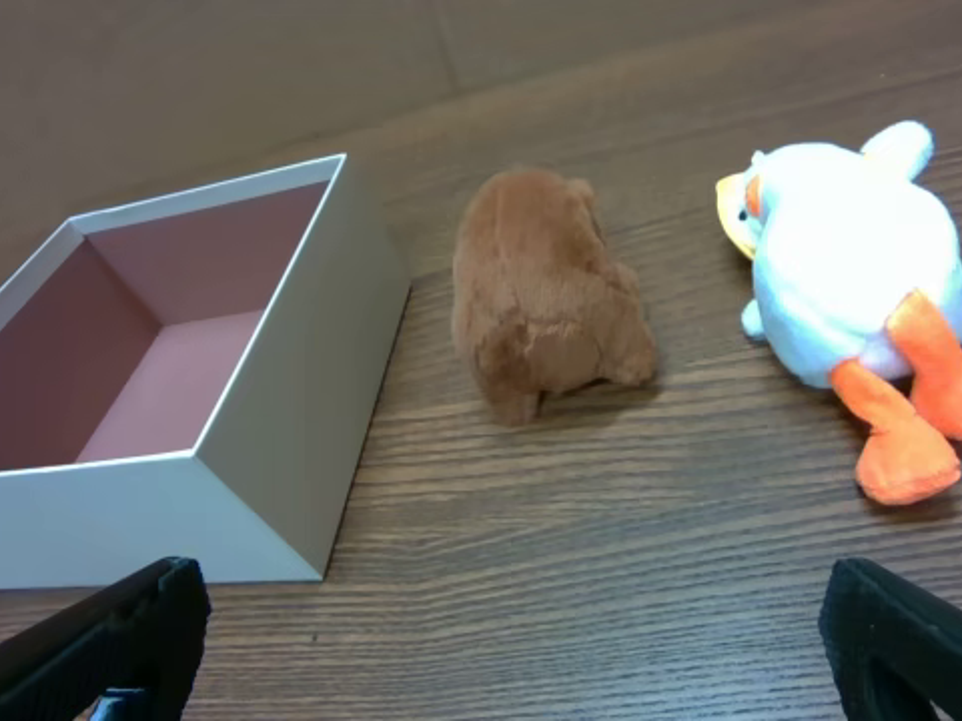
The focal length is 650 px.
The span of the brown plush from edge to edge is 2.9 inches.
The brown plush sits 10.1 inches from the camera.
